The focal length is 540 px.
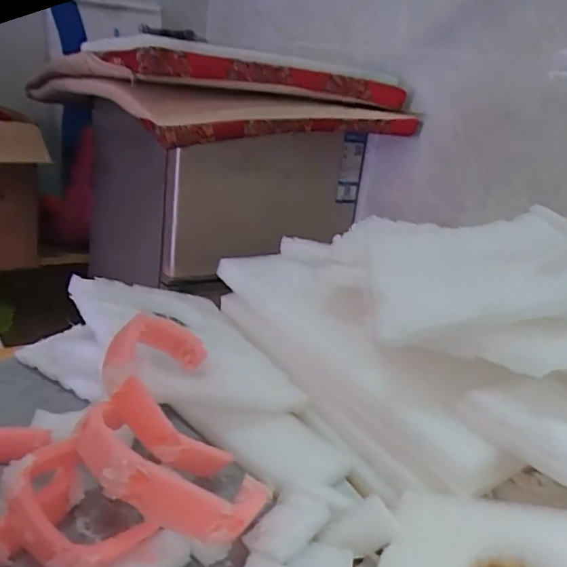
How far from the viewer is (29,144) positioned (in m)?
1.049

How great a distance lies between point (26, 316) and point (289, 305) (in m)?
0.964

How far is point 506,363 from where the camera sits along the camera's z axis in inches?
18.02

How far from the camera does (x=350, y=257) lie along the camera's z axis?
629mm

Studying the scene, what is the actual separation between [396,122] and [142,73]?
52.3 centimetres

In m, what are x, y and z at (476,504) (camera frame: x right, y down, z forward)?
(0.152, 0.174, 0.426)

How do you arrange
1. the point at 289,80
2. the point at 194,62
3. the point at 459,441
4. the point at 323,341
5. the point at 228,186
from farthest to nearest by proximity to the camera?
the point at 228,186
the point at 289,80
the point at 194,62
the point at 323,341
the point at 459,441

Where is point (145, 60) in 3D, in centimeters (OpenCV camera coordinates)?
(-18.8, -30.4, 74.0)

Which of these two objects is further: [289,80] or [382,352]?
[289,80]

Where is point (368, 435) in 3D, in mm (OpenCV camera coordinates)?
(83, 148, 528)

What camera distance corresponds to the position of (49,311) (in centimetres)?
134.0

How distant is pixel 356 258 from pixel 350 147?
566 millimetres

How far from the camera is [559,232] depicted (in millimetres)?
528

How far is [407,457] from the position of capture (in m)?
0.495

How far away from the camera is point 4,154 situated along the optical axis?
1027 millimetres

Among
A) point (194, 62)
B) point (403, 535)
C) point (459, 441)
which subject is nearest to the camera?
point (403, 535)

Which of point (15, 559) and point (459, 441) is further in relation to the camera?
point (459, 441)

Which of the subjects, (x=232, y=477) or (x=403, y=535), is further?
(x=232, y=477)

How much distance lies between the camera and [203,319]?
65.4 centimetres

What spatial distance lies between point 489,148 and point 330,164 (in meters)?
0.303

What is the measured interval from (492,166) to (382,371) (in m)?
0.672

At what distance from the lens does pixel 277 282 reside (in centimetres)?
66.0

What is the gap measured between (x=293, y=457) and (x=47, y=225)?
41.58 inches
